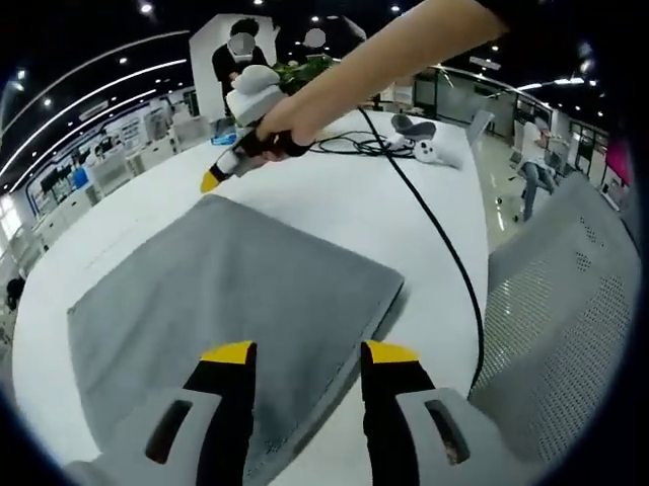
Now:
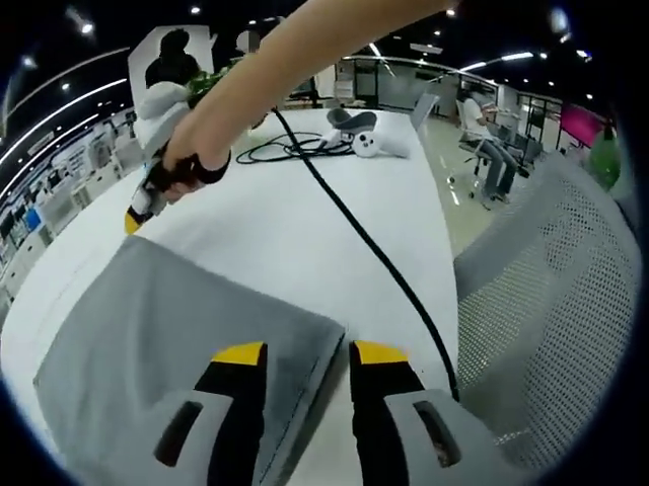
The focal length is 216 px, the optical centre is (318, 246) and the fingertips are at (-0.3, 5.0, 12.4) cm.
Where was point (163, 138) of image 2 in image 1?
[258, 112]
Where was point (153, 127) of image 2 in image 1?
[248, 102]
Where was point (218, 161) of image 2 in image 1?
[309, 138]
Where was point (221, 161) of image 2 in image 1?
[311, 139]
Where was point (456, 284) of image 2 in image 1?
[488, 275]
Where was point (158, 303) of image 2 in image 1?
[242, 251]
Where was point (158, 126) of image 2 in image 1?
[254, 102]
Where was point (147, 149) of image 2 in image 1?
[241, 119]
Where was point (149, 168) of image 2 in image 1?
[242, 135]
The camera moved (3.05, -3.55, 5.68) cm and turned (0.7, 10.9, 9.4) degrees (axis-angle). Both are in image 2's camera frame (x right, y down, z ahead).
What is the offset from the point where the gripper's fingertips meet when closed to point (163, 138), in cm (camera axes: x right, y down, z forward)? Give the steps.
In image 1: (258, 112)
Lens distortion: too large to triangulate
Depth by eye ≈ 15.8 cm
Right of the camera ≈ -15.9 cm
Down from the camera ≈ -11.2 cm
Offset = (right, down, depth) − fingertips = (-15.9, -11.2, 15.8) − (-0.3, 5.0, 12.4) = (-15.6, -16.2, 3.4) cm
If I closed now, would that point be between the fingertips? no
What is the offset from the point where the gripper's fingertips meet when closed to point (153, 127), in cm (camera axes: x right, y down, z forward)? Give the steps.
In image 1: (248, 102)
Lens distortion: too large to triangulate
Depth by eye ≈ 14.7 cm
Right of the camera ≈ -17.0 cm
Down from the camera ≈ -12.4 cm
Offset = (right, down, depth) − fingertips = (-17.0, -12.4, 14.7) − (-0.3, 5.0, 12.4) = (-16.7, -17.4, 2.3) cm
If I closed now, would that point be between the fingertips? no
